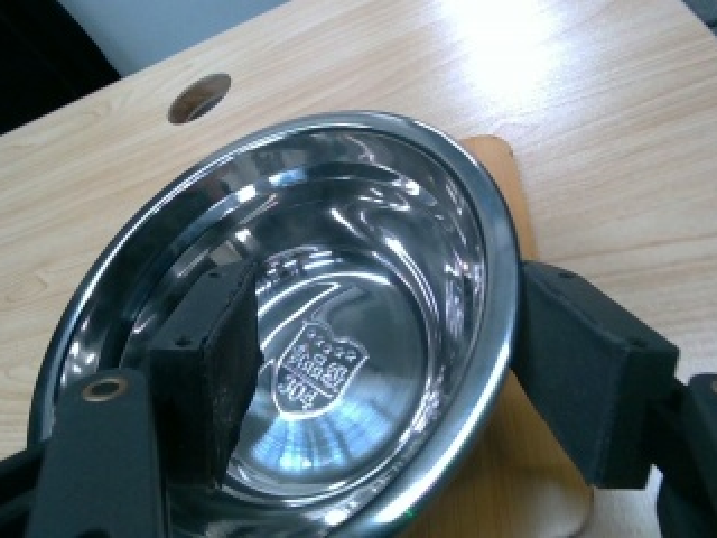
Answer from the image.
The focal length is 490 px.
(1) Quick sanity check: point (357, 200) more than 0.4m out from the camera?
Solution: nope
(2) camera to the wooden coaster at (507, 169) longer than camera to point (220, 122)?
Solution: nope
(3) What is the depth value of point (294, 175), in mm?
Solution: 171mm
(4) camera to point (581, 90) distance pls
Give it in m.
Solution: 0.191m
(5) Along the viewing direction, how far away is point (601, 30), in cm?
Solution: 20.6cm
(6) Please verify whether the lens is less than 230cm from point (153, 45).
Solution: yep
